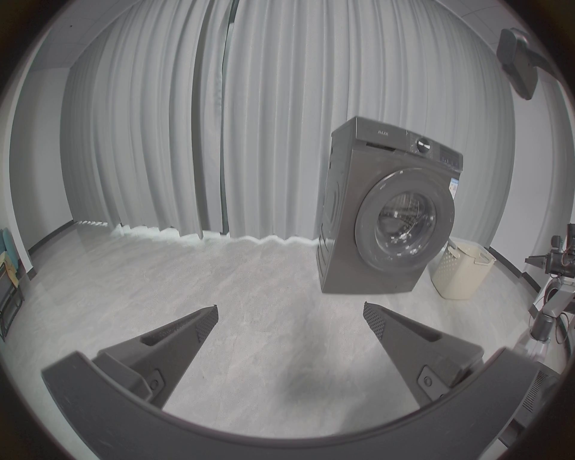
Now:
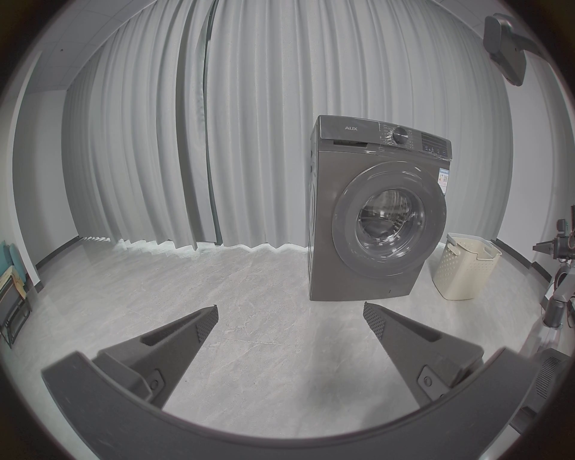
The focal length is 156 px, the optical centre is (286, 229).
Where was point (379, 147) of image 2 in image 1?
[405, 153]
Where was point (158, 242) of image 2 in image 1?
[160, 228]
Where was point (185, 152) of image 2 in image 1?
[197, 137]
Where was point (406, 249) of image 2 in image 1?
[416, 248]
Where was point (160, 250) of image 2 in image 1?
[161, 238]
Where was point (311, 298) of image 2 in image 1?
[323, 291]
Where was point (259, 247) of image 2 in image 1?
[267, 239]
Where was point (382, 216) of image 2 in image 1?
[395, 216]
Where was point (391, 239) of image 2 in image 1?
[404, 238]
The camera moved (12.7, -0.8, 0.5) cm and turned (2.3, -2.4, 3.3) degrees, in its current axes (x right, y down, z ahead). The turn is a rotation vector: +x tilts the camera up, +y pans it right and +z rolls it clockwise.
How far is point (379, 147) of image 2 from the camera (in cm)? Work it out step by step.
Match in image 1: (405, 153)
Lens distortion: too large to triangulate
Depth: about 45.3 cm
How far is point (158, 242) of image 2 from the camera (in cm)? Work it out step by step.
Match in image 1: (160, 228)
Lens distortion: too large to triangulate
Depth: about 122.0 cm
